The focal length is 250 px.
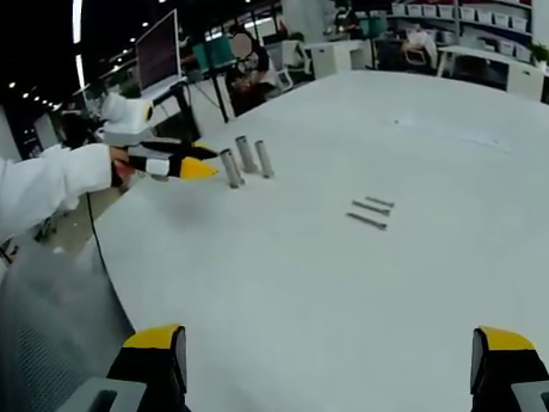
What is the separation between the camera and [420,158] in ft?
1.170

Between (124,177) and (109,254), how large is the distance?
155 mm

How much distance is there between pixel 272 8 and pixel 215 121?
4.752 m

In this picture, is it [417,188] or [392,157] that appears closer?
[417,188]

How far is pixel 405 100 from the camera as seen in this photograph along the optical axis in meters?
0.584

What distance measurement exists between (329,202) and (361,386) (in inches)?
9.03

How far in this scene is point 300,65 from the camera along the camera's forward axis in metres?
3.169

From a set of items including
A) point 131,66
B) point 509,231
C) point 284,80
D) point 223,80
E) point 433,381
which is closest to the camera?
point 433,381

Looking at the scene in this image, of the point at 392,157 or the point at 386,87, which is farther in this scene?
the point at 386,87

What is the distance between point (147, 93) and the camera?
842 mm

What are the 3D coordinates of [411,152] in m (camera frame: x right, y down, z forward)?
(0.228, -0.095, 0.378)

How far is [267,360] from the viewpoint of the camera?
0.621 ft

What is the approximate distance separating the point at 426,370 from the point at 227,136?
0.639m

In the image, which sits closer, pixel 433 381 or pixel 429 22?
pixel 433 381

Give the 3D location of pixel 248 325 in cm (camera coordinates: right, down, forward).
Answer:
(-2.7, 11.2, 22.1)

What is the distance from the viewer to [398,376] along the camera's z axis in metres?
0.144

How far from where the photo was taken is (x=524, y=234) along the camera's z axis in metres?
0.188

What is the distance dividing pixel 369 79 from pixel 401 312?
0.914 meters

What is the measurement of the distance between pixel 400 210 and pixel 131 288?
37.3cm

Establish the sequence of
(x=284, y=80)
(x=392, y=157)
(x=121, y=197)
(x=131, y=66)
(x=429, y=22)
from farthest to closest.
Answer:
1. (x=131, y=66)
2. (x=429, y=22)
3. (x=284, y=80)
4. (x=121, y=197)
5. (x=392, y=157)

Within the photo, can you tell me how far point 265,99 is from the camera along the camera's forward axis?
8.077 ft

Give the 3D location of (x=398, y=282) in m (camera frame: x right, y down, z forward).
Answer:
(0.115, 0.072, 0.211)

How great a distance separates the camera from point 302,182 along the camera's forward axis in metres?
0.382
